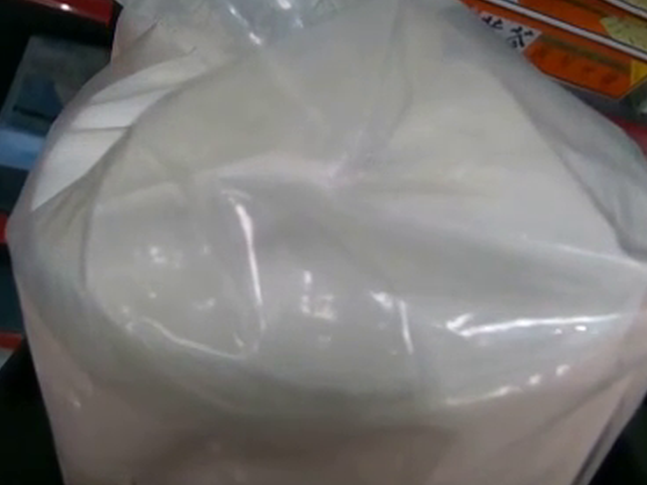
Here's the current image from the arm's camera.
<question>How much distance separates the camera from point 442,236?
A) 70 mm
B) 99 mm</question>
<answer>A</answer>
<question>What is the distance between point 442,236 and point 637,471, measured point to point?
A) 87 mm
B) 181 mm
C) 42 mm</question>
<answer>C</answer>
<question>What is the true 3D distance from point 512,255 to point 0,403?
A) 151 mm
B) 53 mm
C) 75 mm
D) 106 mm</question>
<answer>C</answer>
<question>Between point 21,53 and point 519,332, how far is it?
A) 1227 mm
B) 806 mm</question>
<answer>B</answer>
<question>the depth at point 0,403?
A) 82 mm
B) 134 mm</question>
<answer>A</answer>
